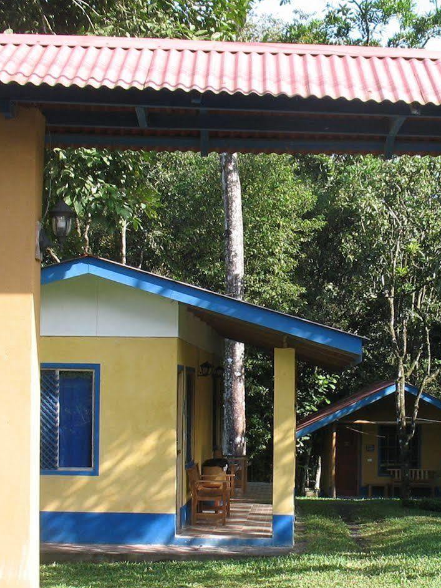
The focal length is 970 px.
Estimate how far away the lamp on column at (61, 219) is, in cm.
764.5
